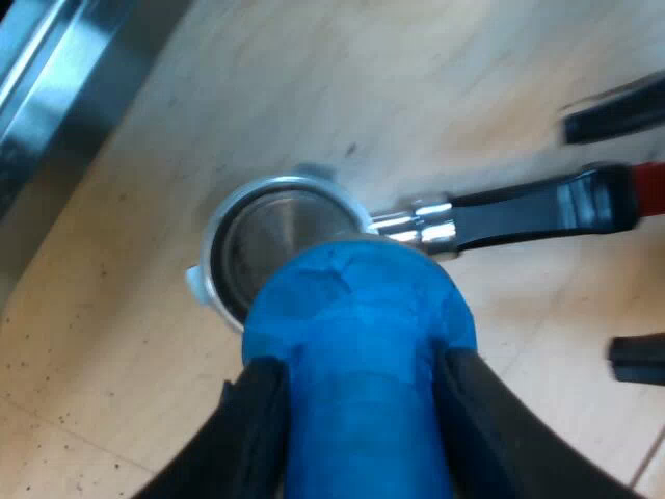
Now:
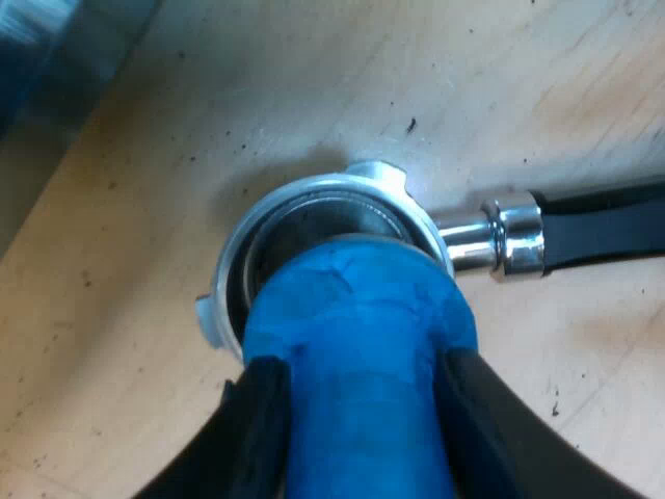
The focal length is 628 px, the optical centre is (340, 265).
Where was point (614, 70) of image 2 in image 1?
[502, 105]
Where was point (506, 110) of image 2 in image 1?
[422, 137]
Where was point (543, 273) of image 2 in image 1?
[456, 255]
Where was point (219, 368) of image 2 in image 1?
[210, 339]
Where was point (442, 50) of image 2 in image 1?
[371, 94]
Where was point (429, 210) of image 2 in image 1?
[366, 208]
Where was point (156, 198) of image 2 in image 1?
[158, 206]
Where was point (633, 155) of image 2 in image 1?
[522, 168]
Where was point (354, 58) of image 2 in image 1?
[306, 101]
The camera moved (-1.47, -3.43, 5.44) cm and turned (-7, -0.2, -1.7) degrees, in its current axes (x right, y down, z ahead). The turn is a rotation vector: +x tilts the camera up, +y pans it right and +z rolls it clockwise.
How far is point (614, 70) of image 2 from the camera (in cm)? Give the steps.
Same point in image 1: (502, 105)
Lens distortion: small
With the camera's turn undone = (502, 105) rotated by (7, 0.2, 1.7) degrees = (517, 25)
Parallax in x = 517 - 614 = -97 px
Pixels from centre = 517 - 340 = 177 px
Depth = (focal length * move right - pixels from centre * move ahead) / parallax = (628 * (-1.47) - 177 * 5.44) / (-97) = (-923.16 - 962.88) / (-97) = -1886.04 / (-97) = 19.4 cm
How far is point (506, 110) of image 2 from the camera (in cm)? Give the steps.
Same point in image 1: (422, 137)
Lens distortion: small
With the camera's turn undone = (422, 137) rotated by (7, 0.2, 1.7) degrees = (432, 57)
Parallax in x = 432 - 506 = -74 px
Pixels from centre = 432 - 340 = 92 px
Depth = (focal length * move right - pixels from centre * move ahead) / parallax = (628 * (-1.47) - 92 * 5.44) / (-74) = (-923.16 - 500.48) / (-74) = -1423.64 / (-74) = 19.2 cm
